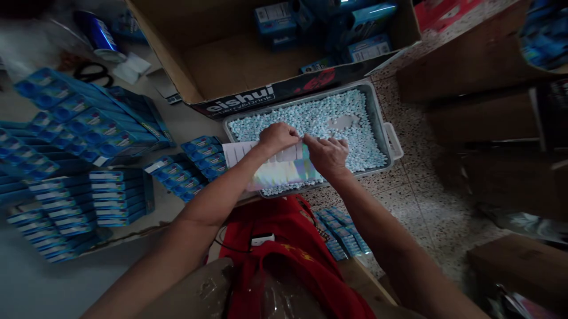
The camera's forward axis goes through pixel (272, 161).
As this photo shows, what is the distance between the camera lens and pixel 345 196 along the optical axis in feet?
1.053

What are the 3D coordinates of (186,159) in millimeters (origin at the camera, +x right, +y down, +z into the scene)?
(-274, -7, 452)

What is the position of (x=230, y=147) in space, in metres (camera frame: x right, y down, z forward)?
(-0.100, -0.043, 0.338)

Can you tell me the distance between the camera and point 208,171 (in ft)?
1.342

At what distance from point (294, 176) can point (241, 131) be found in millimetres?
268

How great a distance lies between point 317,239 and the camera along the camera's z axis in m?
0.453

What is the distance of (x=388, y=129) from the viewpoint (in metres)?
0.990

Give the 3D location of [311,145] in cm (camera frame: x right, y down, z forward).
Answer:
(9.1, -4.9, 33.3)

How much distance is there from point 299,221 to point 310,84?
1.854 feet

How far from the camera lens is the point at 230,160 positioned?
0.341 metres

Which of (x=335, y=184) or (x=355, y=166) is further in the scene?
(x=355, y=166)

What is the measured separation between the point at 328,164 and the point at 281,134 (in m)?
0.137

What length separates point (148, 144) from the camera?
332 mm

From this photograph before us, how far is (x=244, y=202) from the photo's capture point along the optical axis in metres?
0.505

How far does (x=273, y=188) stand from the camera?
49.7 centimetres

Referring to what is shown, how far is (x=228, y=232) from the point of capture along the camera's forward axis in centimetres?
51.5

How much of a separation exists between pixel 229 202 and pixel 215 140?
27.1 cm

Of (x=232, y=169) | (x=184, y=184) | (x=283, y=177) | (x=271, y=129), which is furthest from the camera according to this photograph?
(x=283, y=177)

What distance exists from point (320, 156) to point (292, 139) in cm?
8.0

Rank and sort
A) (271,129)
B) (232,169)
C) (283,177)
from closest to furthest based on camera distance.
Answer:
(232,169) < (271,129) < (283,177)

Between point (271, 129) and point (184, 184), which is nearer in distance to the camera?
point (271, 129)

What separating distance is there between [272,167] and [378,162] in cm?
38.5

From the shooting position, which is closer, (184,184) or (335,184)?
(335,184)
